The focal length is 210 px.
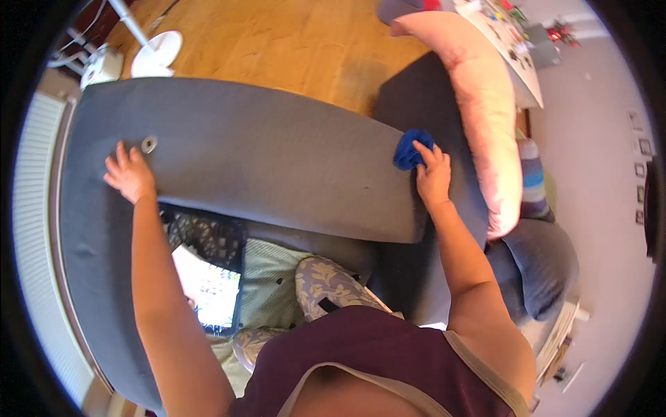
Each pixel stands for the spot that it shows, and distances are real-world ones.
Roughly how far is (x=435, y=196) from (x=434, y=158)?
0.080 metres

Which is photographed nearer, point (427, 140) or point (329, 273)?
point (427, 140)

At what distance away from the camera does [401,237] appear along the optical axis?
447mm

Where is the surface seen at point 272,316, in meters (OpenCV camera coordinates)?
(-0.209, 0.334, 0.598)

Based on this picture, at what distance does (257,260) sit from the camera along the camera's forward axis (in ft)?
1.870

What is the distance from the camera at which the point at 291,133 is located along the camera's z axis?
0.347 m

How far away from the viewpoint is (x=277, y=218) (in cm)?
39.8

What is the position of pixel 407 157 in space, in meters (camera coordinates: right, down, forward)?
(0.144, -0.111, 0.414)

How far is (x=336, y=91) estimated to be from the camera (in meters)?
0.987

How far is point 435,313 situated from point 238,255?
57.0cm

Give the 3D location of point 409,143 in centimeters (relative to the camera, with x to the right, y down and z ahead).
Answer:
(15.1, -14.3, 41.4)

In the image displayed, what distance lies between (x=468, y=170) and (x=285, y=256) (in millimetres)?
597

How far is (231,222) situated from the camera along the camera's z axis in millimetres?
513

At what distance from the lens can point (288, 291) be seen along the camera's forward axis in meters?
0.634

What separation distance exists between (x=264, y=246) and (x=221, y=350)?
1.483 ft

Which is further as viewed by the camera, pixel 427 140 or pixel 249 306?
pixel 249 306

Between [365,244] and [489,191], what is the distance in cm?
39.9

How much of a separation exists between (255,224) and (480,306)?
0.539m

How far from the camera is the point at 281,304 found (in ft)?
2.026

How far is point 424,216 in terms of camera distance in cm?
46.9
